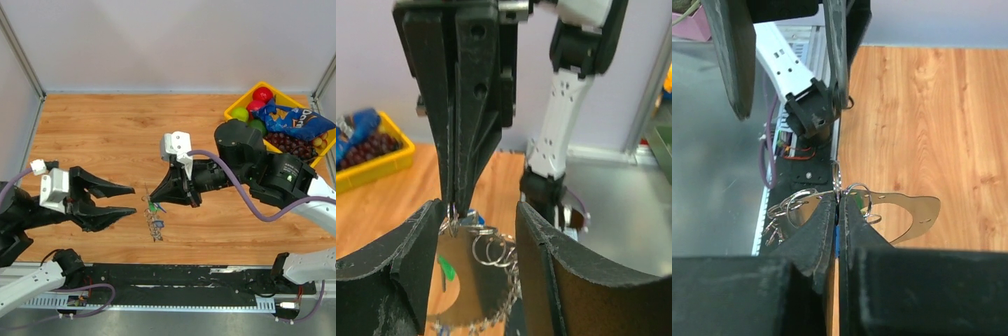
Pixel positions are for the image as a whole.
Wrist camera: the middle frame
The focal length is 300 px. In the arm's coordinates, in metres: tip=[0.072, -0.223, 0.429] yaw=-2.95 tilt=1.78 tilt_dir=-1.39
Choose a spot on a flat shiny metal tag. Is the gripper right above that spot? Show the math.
Flat shiny metal tag: pixel (467, 287)
Spot straight below the gripper: (479, 291)
Offset right in the picture ≈ -0.008 m
Offset up in the picture ≈ 0.006 m
Picture right, in the arm's axes = (cos(yaw), sin(yaw)) = (cos(-2.95), sin(-2.95)) = (-0.982, -0.190)
Picture up, in the arm's axes = (-sin(yaw), cos(yaw)) = (0.190, -0.982)
Move = offset right * picture right + offset up * picture up = -0.008 * (-0.982, -0.190) + 0.006 * (0.190, -0.982) = (0.009, -0.004) m
Goal = tip + move = (0.072, -0.223) + (0.009, -0.004) = (0.081, -0.227) m
Distance to move = sqrt(0.009^2 + (-0.004)^2) = 0.010 m
Lined up (within 0.02 m)? 0.010 < 0.02, so yes
